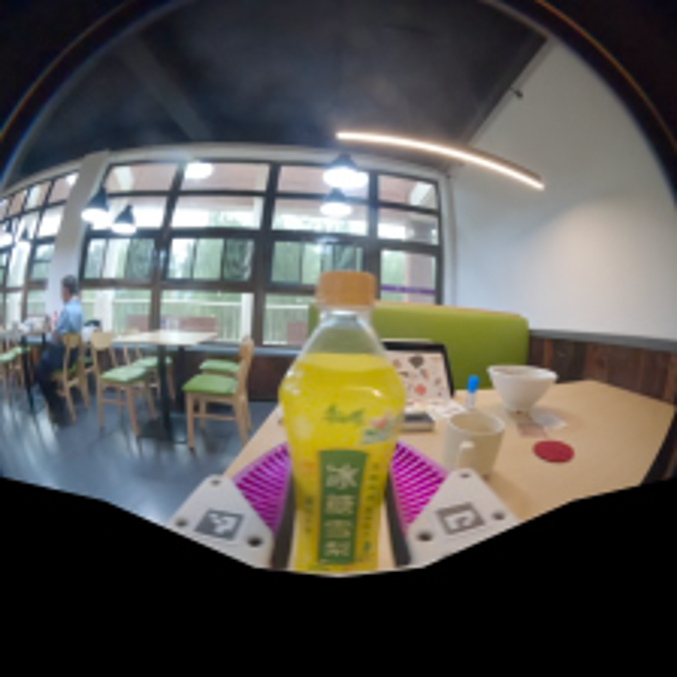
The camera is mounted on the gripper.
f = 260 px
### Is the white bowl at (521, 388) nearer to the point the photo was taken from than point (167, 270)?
yes

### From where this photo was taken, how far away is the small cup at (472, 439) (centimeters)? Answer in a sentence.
The depth is 27 cm.

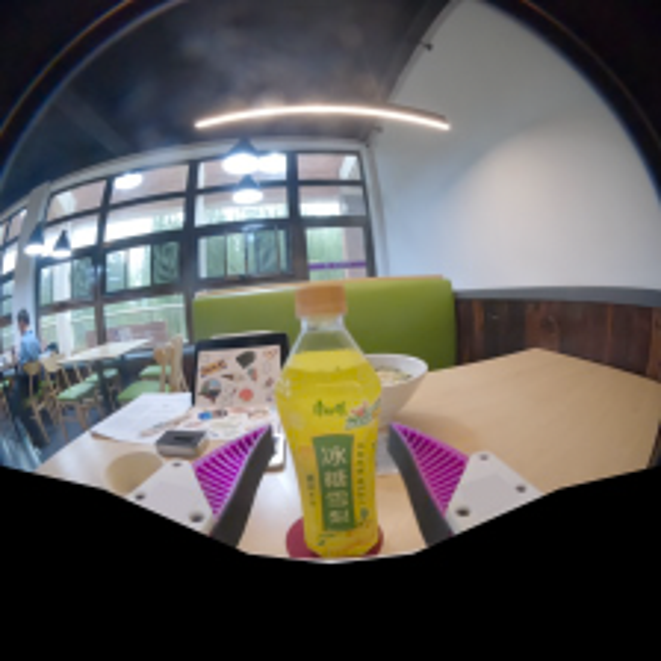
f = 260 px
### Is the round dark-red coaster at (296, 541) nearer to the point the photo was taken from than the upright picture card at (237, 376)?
yes

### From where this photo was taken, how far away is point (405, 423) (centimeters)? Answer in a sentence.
The depth is 41 cm.

